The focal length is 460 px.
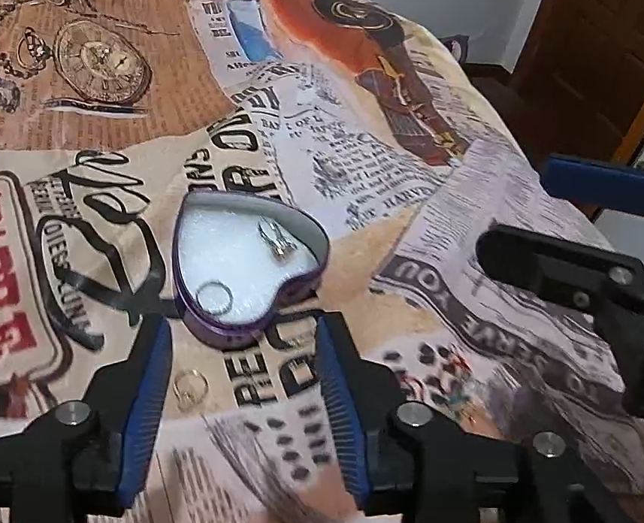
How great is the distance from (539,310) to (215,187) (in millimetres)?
259

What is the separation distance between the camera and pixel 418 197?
1.152ft

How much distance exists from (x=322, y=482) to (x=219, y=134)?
28.6 cm

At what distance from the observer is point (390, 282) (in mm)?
294

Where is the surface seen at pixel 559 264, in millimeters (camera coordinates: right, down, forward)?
(69, 2, 122)

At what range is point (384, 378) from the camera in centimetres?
9.6

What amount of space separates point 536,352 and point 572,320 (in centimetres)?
7.5

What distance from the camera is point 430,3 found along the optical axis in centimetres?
166.1

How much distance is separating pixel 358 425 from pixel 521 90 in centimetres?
240.7

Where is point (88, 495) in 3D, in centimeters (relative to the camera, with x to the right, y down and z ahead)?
(-3.6, 4.0, 6.2)

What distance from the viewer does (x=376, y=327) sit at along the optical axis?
0.268 meters

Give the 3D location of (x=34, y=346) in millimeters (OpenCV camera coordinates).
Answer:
(-157, 52, 220)

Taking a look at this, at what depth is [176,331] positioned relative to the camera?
0.270 metres

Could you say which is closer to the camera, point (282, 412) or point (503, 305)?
point (282, 412)

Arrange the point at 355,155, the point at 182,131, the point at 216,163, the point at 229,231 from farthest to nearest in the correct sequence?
the point at 182,131 → the point at 355,155 → the point at 216,163 → the point at 229,231

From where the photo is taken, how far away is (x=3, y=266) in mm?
235

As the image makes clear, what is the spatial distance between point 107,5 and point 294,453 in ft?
2.046

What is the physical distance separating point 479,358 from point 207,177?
235 mm

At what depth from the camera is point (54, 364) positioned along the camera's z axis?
0.732ft

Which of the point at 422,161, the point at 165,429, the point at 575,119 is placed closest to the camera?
the point at 165,429

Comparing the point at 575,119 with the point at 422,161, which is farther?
the point at 575,119

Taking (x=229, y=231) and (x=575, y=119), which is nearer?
(x=229, y=231)

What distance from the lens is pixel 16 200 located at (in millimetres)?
276
